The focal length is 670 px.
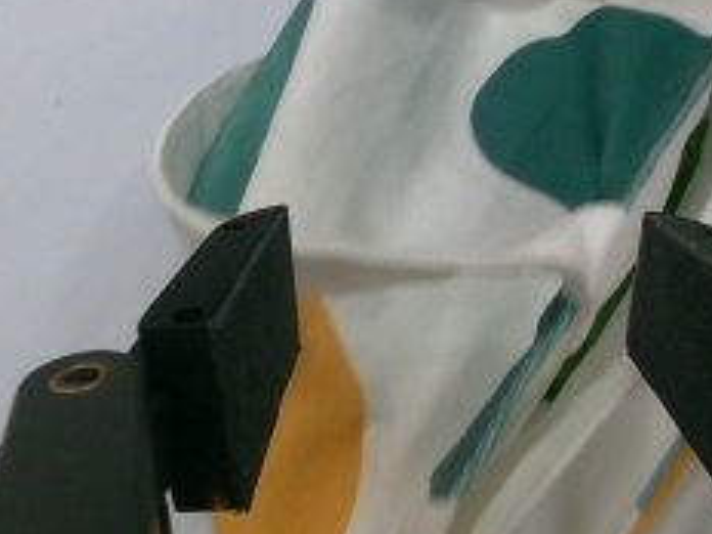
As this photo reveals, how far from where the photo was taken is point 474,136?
236 millimetres

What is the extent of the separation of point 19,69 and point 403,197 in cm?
20.7

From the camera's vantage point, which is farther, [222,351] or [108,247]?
[108,247]

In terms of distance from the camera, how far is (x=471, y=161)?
0.229 meters

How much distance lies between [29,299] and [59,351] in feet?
0.088

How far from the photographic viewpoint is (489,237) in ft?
0.699

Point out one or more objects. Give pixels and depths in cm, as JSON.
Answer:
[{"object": "bag", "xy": [569, 139], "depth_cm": 22.7}]

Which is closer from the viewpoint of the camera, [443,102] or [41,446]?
[41,446]

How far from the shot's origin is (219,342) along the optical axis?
3.16 inches

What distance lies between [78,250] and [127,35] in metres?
0.117

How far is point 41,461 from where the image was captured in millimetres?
65

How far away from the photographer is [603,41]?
0.240m

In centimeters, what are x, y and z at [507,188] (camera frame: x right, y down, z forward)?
(5.2, -2.7, 22.3)

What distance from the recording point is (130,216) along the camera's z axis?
0.272 metres

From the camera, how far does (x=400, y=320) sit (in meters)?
0.187

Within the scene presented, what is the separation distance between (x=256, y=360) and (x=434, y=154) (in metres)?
0.148

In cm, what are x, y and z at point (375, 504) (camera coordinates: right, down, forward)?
(0.5, 6.0, 16.8)

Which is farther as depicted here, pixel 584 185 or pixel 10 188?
pixel 10 188
